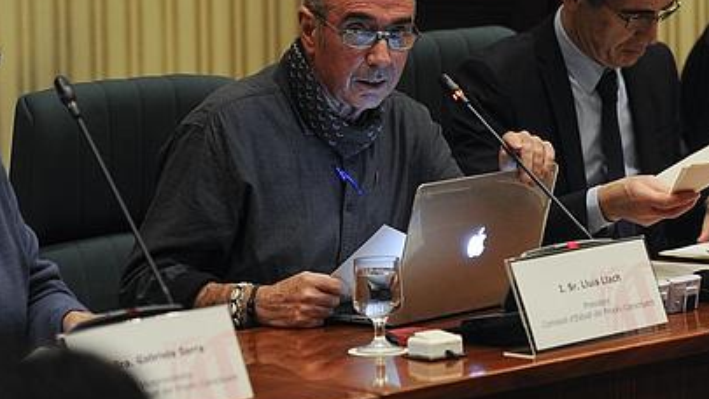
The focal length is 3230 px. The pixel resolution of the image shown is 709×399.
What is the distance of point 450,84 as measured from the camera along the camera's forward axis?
18.1 feet

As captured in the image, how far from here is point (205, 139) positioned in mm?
5751

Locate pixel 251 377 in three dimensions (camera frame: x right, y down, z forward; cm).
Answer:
(-15, 26, 465)

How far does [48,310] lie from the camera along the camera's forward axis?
519cm

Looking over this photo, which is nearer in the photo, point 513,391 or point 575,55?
point 513,391

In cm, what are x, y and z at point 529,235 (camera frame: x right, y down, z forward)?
(30, 6, 549)

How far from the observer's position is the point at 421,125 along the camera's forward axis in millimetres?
6169

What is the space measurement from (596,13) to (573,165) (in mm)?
312

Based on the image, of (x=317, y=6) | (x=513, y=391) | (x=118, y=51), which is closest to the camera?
(x=513, y=391)

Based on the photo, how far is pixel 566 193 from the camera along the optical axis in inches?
255

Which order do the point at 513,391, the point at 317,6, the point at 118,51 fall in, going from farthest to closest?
1. the point at 118,51
2. the point at 317,6
3. the point at 513,391

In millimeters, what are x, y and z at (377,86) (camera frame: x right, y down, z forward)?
(41, -202, 5778)

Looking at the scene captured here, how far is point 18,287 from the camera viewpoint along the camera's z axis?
5.21 metres

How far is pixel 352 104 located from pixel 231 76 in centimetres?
283

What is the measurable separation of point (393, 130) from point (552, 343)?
1.27m

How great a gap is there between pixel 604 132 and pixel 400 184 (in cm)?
76

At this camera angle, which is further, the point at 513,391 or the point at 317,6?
the point at 317,6

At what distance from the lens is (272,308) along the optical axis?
5.32 meters

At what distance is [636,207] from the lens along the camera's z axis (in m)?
6.00

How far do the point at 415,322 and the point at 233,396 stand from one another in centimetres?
117

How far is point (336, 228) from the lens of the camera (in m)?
5.82

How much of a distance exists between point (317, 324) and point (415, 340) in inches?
20.0

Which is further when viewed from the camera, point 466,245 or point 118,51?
point 118,51
